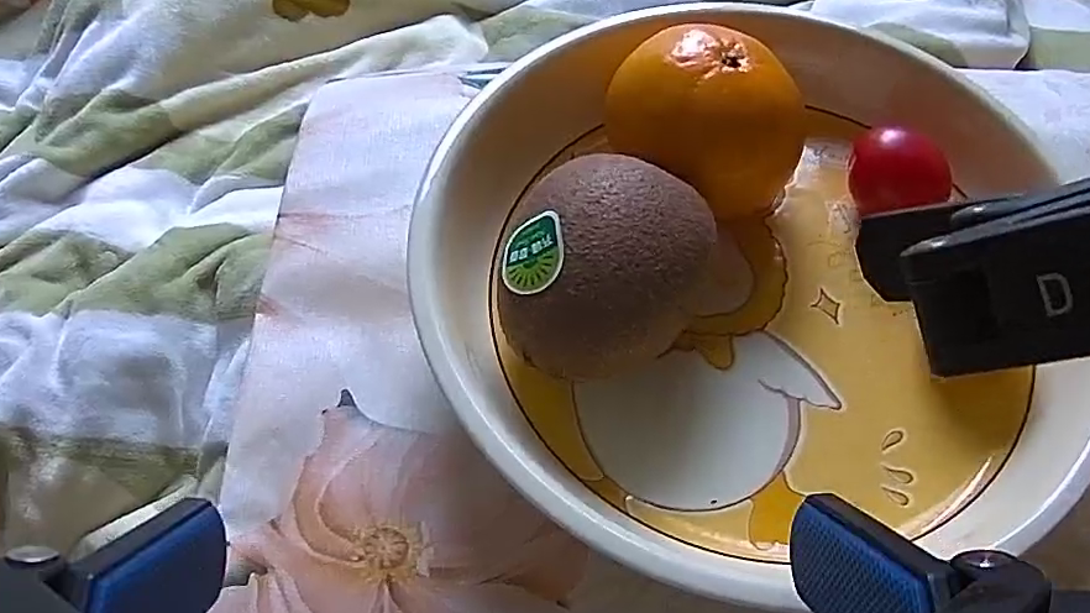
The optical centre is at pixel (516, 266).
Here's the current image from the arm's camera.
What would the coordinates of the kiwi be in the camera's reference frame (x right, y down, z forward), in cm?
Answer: (2.3, -1.0, 21.2)
